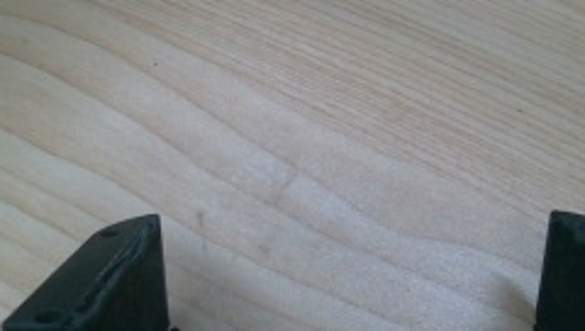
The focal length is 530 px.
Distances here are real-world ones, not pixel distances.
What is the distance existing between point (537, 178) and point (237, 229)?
0.224ft

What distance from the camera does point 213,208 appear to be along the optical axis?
11.6 cm

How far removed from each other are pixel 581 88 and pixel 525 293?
6.0cm

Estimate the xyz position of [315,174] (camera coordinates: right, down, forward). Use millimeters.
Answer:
(5, 2, 121)

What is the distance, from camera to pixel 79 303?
6.3cm

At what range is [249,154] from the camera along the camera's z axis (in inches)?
4.89

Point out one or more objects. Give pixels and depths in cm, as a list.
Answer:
- worktop (400, 98): 13.3 cm

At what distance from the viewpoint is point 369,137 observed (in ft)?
0.414

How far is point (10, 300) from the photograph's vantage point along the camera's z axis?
105mm

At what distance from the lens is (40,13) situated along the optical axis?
0.504ft

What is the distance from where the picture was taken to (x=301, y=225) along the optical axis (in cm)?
11.3

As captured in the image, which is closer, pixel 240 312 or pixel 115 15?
pixel 240 312

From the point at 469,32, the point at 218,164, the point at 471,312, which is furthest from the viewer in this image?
the point at 469,32

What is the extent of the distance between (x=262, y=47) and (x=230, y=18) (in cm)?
1.5

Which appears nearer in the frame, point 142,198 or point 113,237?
point 113,237

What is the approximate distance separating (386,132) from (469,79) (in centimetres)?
2.8

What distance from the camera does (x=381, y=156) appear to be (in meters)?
0.123

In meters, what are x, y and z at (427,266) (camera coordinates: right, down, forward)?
(0.028, 0.021, 0.107)
